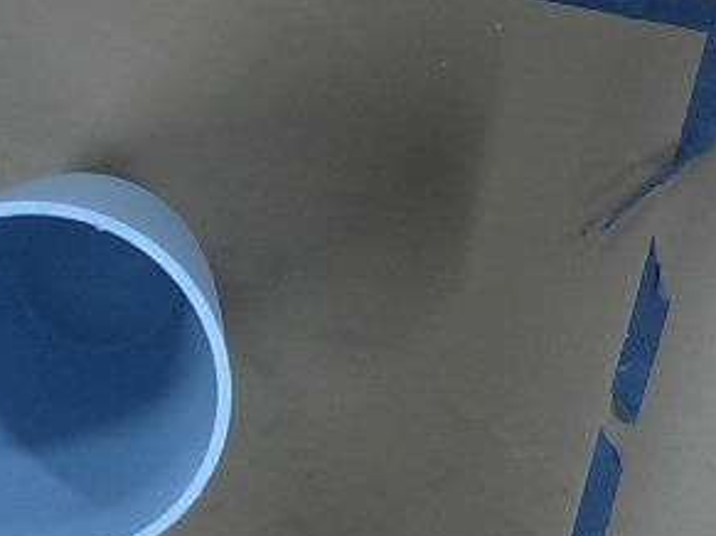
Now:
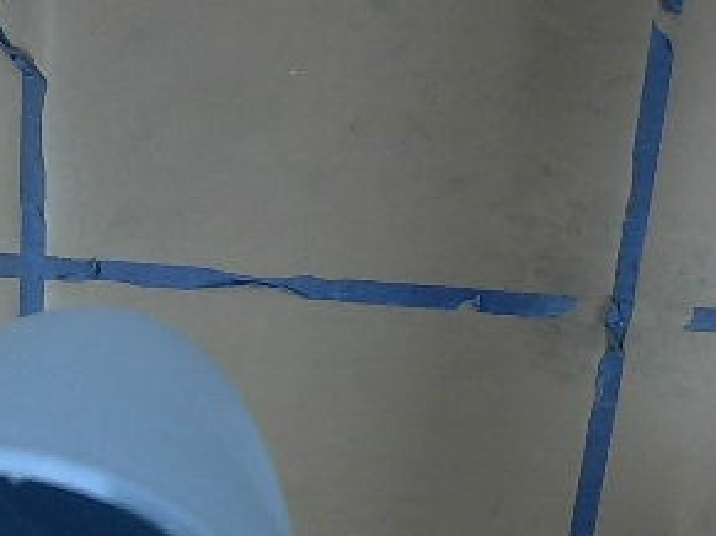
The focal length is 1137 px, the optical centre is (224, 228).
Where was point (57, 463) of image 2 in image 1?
out of view
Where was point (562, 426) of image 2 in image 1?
out of view
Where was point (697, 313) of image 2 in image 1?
out of view
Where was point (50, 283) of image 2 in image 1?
out of view
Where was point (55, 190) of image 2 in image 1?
out of view
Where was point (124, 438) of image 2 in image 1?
out of view
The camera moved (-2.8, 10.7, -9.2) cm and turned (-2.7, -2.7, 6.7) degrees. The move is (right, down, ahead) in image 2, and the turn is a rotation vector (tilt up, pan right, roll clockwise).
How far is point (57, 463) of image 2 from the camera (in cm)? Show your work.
Match in image 1: out of view, so can't triangulate
Estimated depth: about 12.7 cm
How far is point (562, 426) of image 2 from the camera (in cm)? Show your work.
Match in image 1: out of view, so can't triangulate
Estimated depth: about 46.6 cm
